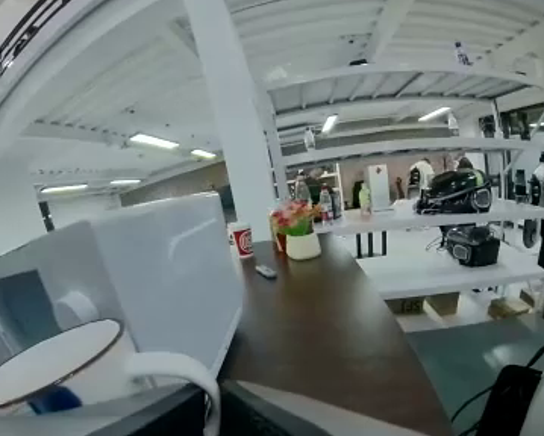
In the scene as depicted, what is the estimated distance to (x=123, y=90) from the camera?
221.8cm

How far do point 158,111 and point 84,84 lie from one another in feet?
4.565

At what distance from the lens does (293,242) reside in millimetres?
756

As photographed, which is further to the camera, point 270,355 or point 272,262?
point 272,262

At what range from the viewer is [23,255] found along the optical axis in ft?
0.528

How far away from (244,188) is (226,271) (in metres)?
0.849

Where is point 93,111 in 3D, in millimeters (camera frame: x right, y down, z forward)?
(-2081, -1474, 2320)

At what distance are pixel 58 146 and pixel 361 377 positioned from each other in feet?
14.124

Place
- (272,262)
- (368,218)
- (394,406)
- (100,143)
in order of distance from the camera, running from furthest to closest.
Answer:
1. (100,143)
2. (368,218)
3. (272,262)
4. (394,406)

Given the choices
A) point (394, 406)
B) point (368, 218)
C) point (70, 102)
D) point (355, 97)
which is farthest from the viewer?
point (70, 102)

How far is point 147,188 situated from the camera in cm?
473.9

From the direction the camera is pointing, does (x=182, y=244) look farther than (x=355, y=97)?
No

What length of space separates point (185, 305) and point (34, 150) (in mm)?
4178

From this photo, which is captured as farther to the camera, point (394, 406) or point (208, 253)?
point (208, 253)

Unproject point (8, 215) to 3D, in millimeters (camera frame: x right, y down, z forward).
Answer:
(-3703, -328, 2055)

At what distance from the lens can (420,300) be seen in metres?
1.606

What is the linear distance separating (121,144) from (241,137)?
325.0cm

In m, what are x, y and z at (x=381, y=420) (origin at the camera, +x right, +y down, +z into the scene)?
(0.124, 0.191, 0.173)

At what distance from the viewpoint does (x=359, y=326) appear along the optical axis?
0.349 meters

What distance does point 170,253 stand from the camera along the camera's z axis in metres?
0.209

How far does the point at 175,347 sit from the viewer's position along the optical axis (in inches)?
6.98

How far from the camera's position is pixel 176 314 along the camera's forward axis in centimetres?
19.6

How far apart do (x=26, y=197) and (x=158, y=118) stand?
96.96 inches
